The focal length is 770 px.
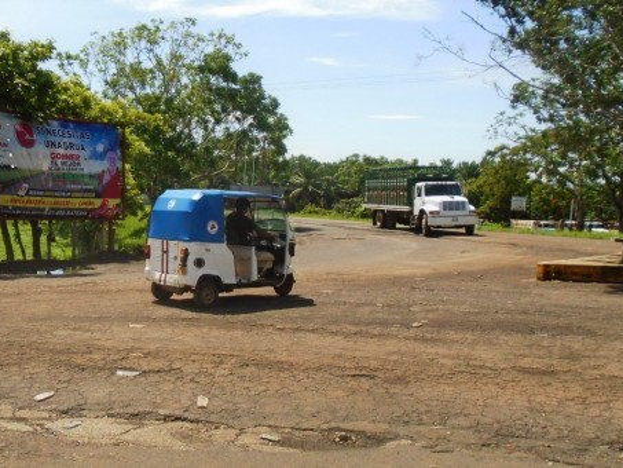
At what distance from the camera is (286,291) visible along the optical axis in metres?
13.2

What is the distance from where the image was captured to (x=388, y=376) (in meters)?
7.61

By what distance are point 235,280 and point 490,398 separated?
5.98m

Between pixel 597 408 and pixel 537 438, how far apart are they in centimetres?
105

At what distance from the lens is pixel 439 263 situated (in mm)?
20109

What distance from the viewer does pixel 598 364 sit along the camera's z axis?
8.16 m

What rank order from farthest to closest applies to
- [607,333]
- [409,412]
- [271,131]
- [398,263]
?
1. [271,131]
2. [398,263]
3. [607,333]
4. [409,412]

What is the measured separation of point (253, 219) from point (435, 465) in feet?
25.6

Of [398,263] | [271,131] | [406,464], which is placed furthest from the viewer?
[271,131]

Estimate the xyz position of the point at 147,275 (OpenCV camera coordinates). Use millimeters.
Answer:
(-2588, 664, 12344)

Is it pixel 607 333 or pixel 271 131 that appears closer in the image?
pixel 607 333

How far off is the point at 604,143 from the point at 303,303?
10166 mm

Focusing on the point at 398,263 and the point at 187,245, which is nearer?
the point at 187,245

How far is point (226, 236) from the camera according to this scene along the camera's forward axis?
12078 mm

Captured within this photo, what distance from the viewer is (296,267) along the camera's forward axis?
19.3 m

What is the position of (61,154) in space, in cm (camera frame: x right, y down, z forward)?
(-661, -209, 2068)

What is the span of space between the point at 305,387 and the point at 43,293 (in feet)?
26.0

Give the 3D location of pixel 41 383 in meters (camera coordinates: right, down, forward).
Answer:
(-2.51, 1.39, 7.31)

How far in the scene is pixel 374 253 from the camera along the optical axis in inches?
924

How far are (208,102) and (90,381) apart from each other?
113ft

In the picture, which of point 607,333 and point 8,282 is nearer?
point 607,333

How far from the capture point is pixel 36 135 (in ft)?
66.1

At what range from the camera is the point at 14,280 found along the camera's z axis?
54.3ft
